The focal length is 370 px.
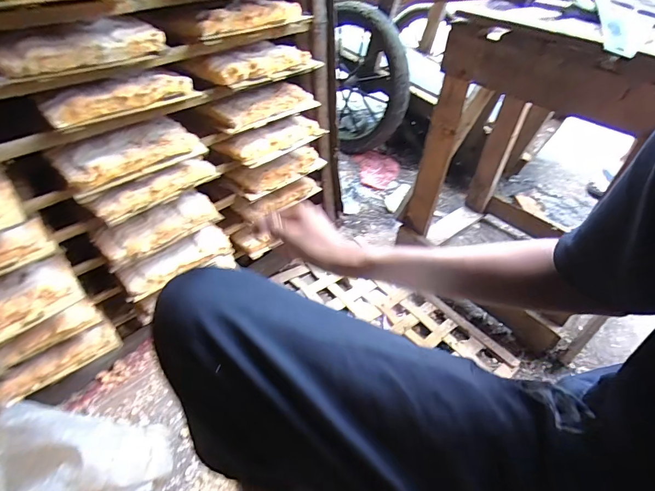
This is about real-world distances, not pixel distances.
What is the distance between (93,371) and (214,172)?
1.606 ft

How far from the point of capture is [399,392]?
298 mm

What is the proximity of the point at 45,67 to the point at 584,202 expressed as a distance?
1591 millimetres

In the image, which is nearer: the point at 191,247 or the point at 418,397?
the point at 418,397

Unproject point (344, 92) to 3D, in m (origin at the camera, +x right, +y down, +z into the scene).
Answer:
(0.068, -0.621, 1.500)

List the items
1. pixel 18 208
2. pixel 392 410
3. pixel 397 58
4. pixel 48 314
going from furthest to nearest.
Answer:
pixel 397 58 > pixel 48 314 > pixel 18 208 > pixel 392 410

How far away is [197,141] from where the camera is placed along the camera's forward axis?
66.1 centimetres

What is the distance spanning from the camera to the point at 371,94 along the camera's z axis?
140.2cm

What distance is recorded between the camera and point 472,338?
0.87 metres

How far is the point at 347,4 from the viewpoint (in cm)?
121.3

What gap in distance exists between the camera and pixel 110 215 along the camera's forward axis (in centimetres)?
59.5

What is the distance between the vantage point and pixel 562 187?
4.735 ft

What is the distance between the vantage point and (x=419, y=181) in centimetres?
92.1

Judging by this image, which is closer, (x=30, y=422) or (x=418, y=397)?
(x=418, y=397)

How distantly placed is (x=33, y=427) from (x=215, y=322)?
0.54 m

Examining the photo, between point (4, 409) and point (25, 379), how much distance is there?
1.88 inches

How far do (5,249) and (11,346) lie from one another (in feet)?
0.53

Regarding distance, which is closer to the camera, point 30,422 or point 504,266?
point 504,266

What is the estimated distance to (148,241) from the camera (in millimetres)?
666

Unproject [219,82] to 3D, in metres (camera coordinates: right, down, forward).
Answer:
(-0.197, -0.297, 0.671)

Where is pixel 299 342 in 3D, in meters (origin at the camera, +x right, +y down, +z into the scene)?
(-0.022, 0.078, 0.297)

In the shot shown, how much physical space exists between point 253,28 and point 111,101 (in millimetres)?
266

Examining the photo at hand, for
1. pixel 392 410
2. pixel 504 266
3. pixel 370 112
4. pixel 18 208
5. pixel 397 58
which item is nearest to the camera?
pixel 392 410
